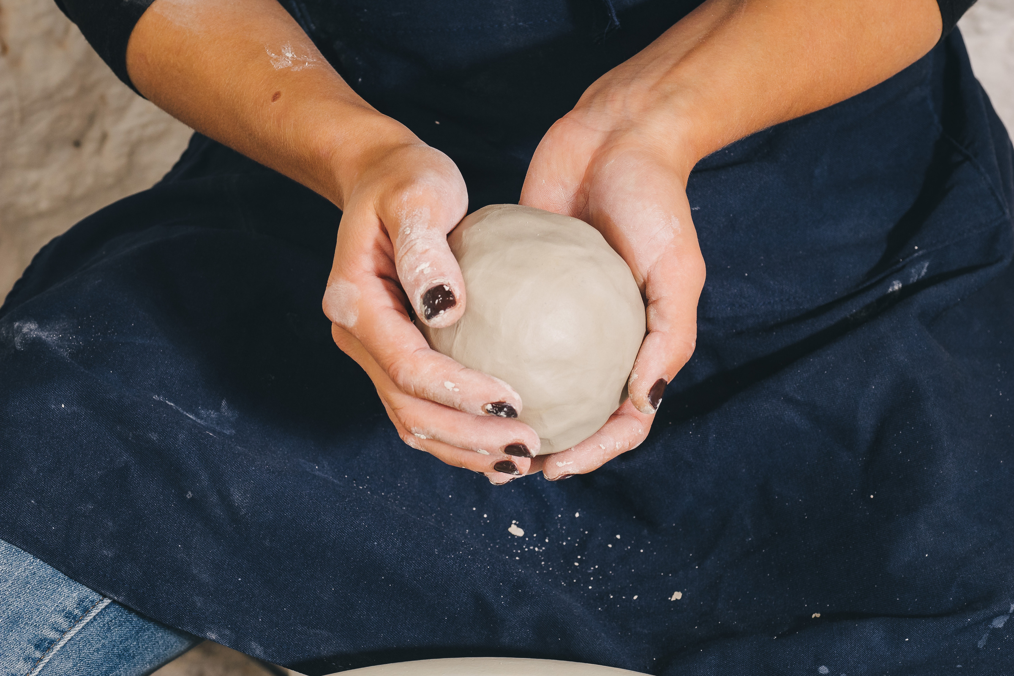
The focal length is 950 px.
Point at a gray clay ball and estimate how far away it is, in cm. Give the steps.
Location: (546, 316)
Edges: (493, 205), (596, 430)
Size in pixels = √((596 − 493)² + (430 − 205)²) = 247 px
Actual size ≈ 10.8 cm
Distance = focal length × actual size / size in pixels = 950 × 10.8 / 247 = 41.5 cm
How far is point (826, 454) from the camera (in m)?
0.477
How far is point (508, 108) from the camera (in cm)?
54.0
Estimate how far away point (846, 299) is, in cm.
51.2
